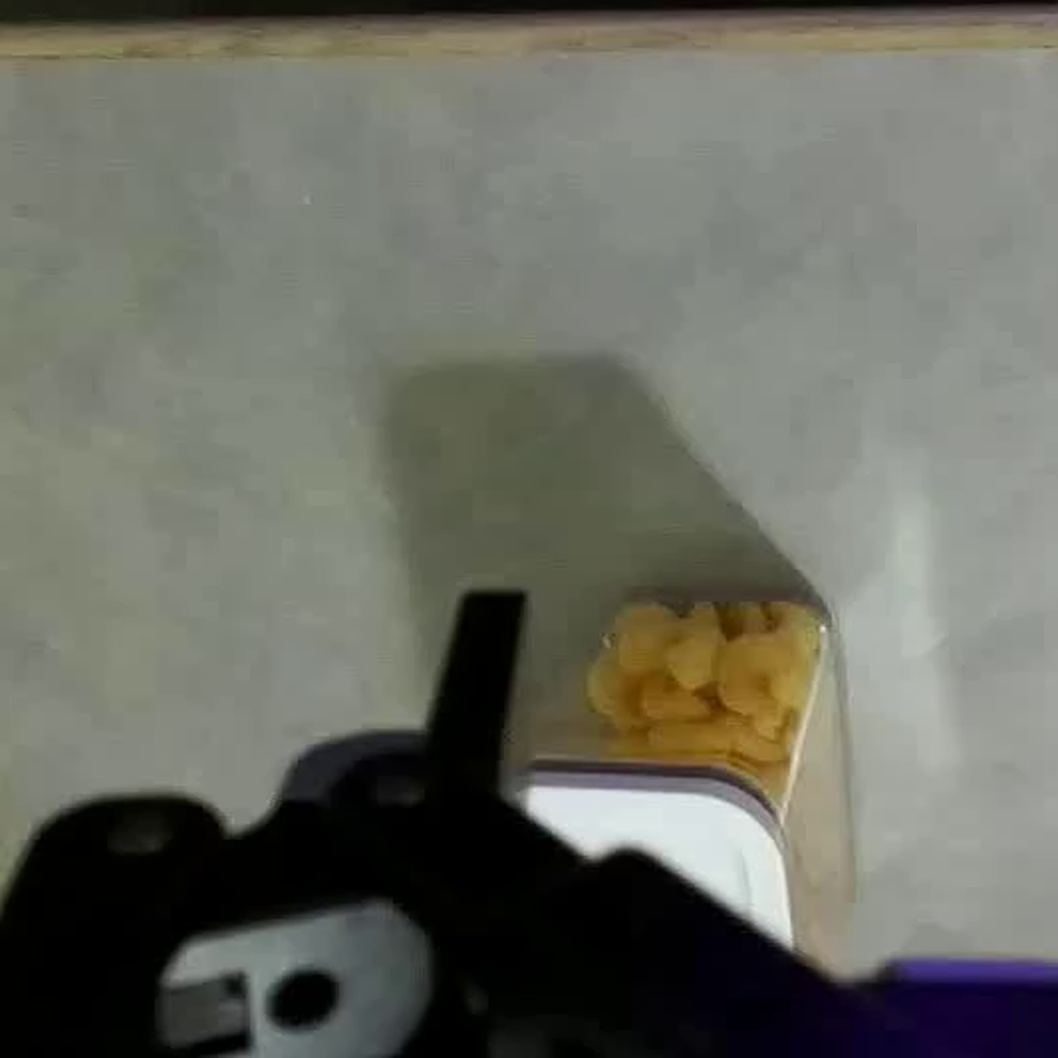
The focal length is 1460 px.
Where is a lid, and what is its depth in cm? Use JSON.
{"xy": [681, 822], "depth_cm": 41.2}
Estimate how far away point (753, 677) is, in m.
0.51
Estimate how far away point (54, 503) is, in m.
0.63
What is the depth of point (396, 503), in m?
0.59
